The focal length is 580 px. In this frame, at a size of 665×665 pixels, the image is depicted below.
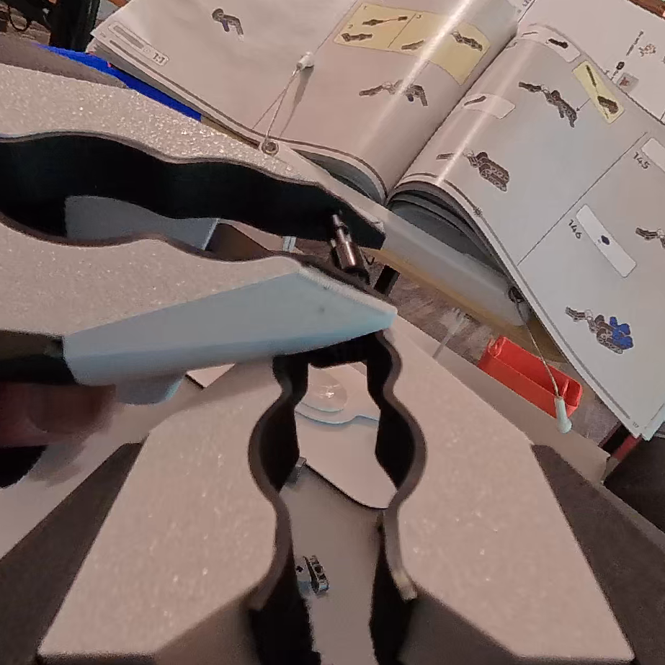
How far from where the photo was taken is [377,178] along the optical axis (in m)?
0.39

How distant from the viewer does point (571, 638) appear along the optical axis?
0.06m

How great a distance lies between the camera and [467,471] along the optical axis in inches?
3.40

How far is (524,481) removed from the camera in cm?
8.4

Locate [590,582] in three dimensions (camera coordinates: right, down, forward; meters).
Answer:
(0.032, 0.031, 0.069)

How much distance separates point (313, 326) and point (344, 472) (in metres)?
0.33

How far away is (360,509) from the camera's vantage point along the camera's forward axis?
406mm

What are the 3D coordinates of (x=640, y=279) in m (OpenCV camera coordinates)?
(0.207, -0.032, 0.390)

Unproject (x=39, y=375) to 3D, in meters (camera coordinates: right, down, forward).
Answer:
(-0.050, 0.008, 0.100)

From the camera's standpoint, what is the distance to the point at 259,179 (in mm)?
131

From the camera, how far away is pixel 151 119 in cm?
13.2

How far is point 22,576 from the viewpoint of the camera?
69 millimetres

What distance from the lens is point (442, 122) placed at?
0.42 m
